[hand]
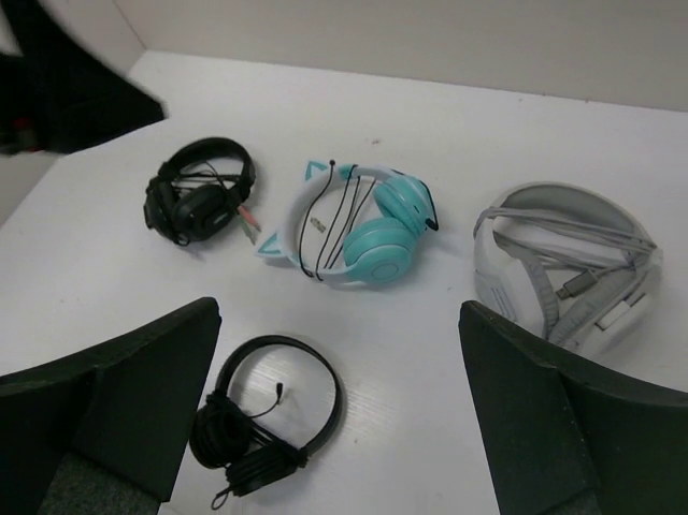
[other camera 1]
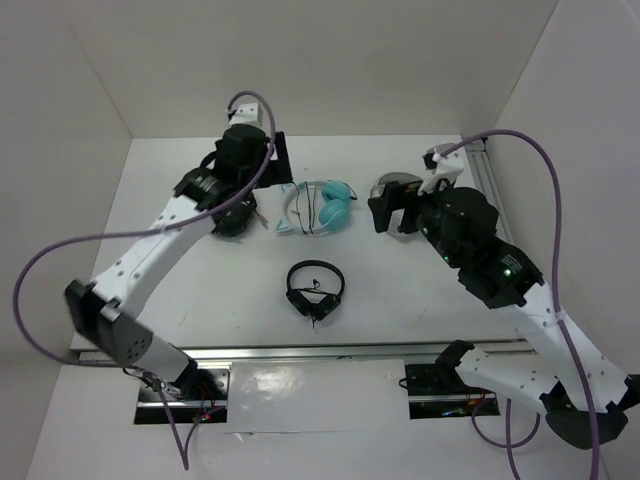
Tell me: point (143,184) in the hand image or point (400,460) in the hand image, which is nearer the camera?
point (400,460) in the hand image
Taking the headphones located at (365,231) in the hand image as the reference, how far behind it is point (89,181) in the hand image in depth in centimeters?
approx. 22.8 cm
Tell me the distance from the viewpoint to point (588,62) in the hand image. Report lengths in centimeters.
approx. 57.1 cm
